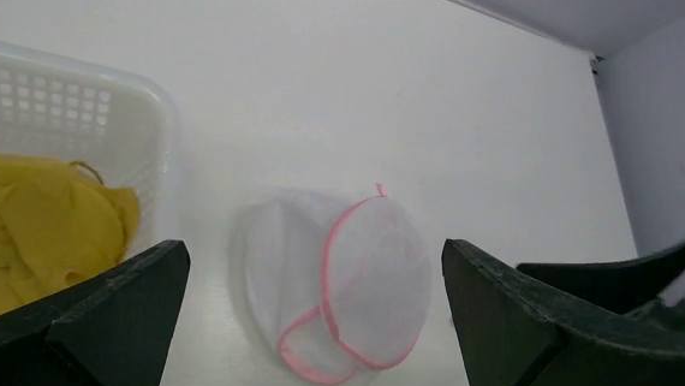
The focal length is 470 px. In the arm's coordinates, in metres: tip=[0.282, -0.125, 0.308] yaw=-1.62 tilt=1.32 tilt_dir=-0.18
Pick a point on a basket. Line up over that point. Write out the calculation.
Basket: at (65, 82)
Where the gripper would land: (161, 338)
Gap right in the picture ≈ -0.103 m
Gap up in the picture ≈ 0.163 m
Picture right, in the arm's axes = (cos(yaw), sin(yaw)) = (cos(-1.62), sin(-1.62)) = (-0.049, -0.999)
Picture up, in the arm's axes = (-sin(yaw), cos(yaw)) = (0.999, -0.049)
Move = gap right × picture right + gap up × picture up = -0.103 × (-0.049, -0.999) + 0.163 × (0.999, -0.049) = (0.168, 0.095) m
Goal = tip + move = (0.282, -0.125) + (0.168, 0.095) = (0.450, -0.030) m
Length of the move = √(0.168² + 0.095²) = 0.193 m
Already lined up (within 0.02 m)? 0.193 ≥ 0.02, so no
